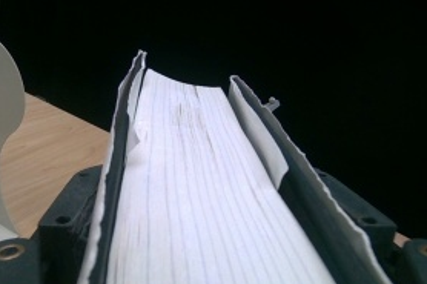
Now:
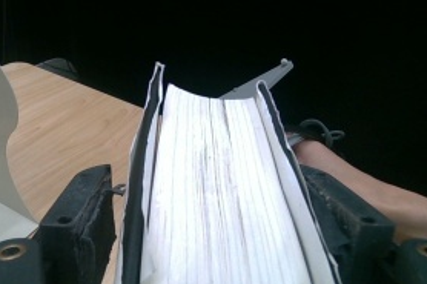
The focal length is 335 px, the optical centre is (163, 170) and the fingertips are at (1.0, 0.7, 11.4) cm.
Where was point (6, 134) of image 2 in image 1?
[4, 137]
